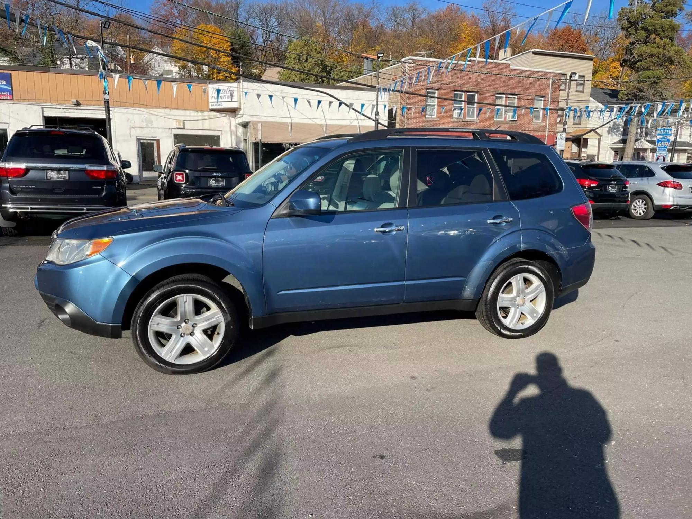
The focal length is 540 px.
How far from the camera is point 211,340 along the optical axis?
4180mm

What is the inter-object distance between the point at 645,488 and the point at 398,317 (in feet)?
9.94

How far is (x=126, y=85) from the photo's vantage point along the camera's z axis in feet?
82.8

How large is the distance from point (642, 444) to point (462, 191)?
2444mm

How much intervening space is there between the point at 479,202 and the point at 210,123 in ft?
80.8

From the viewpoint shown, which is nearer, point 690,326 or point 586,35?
point 690,326

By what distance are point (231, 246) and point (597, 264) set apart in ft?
21.9

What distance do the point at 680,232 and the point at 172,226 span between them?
12.7 meters

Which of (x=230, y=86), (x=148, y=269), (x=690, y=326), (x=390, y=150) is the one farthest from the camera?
(x=230, y=86)

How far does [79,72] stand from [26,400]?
24931 mm

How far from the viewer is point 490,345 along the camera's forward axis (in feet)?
16.1

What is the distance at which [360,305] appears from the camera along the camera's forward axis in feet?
14.8

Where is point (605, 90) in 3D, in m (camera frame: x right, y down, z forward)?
(21.35, -13.87, 44.22)

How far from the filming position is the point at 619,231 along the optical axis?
1282cm

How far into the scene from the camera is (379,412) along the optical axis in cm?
362

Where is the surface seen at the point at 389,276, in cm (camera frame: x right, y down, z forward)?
(36, 14, 448)

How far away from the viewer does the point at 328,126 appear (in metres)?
28.1

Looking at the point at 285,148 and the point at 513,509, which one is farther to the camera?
the point at 285,148

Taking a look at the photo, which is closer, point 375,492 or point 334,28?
point 375,492

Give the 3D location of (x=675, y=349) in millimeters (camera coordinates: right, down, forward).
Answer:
(2998, 824, 4898)

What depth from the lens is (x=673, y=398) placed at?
12.9ft

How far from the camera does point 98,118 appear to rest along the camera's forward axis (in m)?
25.1

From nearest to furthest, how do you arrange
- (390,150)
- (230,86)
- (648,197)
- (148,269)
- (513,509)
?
(513,509) < (148,269) < (390,150) < (648,197) < (230,86)
